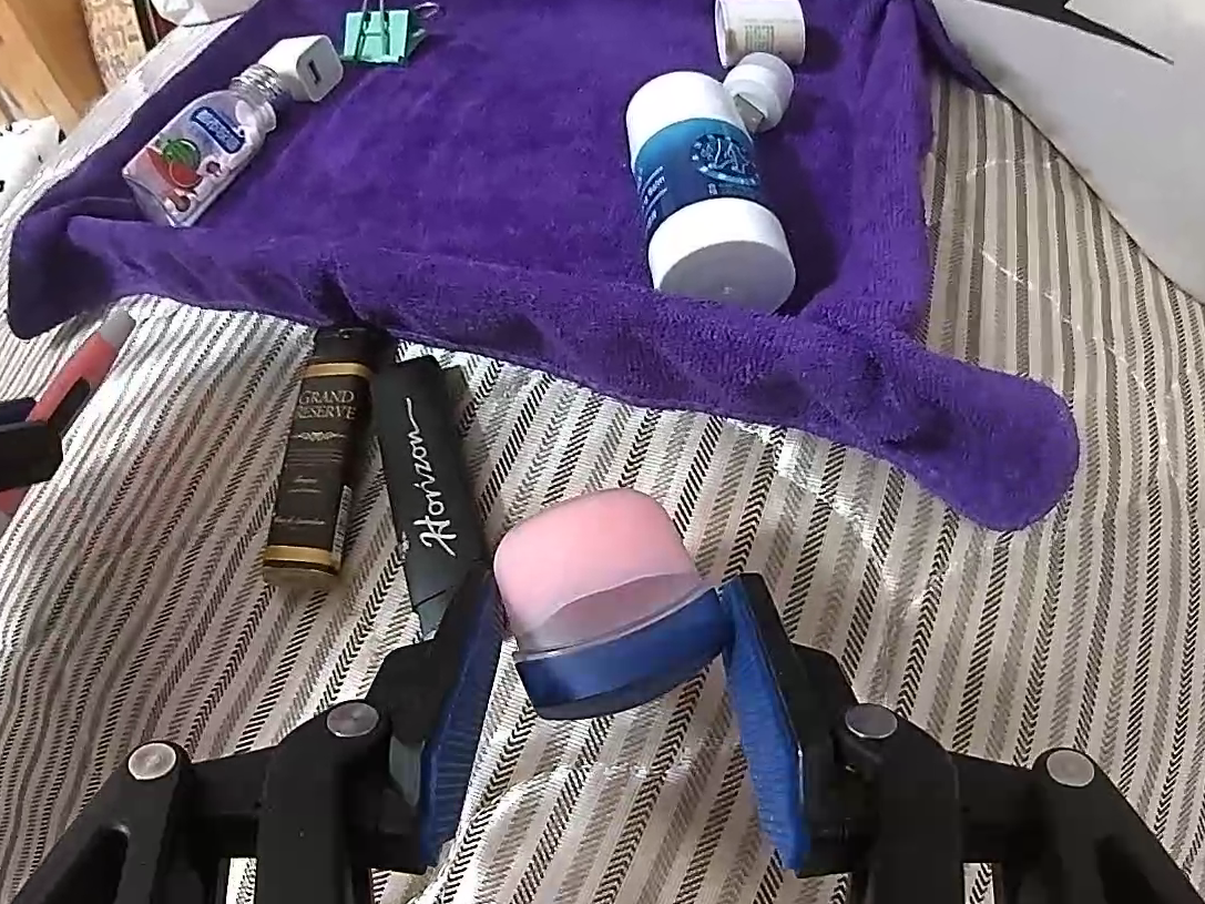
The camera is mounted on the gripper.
Quick check: width of the pink lid?
32 millimetres
Estimate the distance from the camera to the small white bottle seen at (218,131).
234 millimetres
Range to the pink tube seen at (77,381)?
160 millimetres
Which sits in front relative to the camera, the small white cap seen at (761,80) or the pink lid?
the pink lid
What is the depth value of the purple towel seen at (452,201)?
222 millimetres
